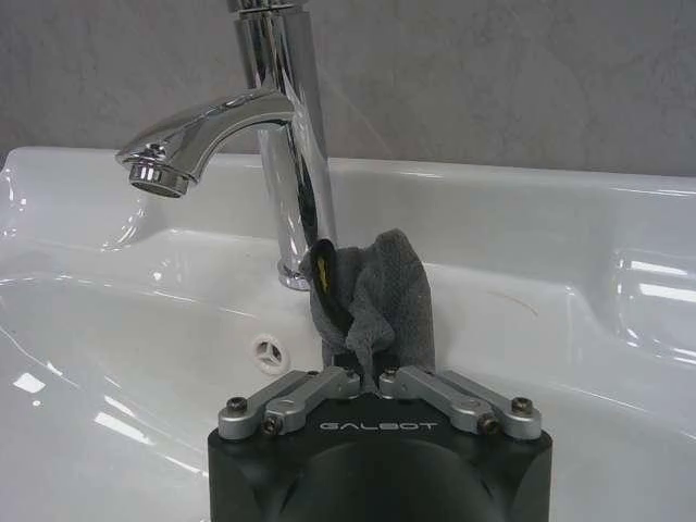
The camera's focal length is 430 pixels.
Comparing how far the surface at (197, 465) and the surface at (645, 200) are from the camera, the nearer is the surface at (645, 200).
The image puts the surface at (199, 156) at a depth of 0.174 m.
The image puts the surface at (476, 368) at a depth of 0.220 m.
The distance between the lens and the surface at (504, 253) is 0.275 m.
The range from the camera to the surface at (52, 414) is 0.321 m.
The surface at (367, 184) appears at a camera distance of 0.305 m.
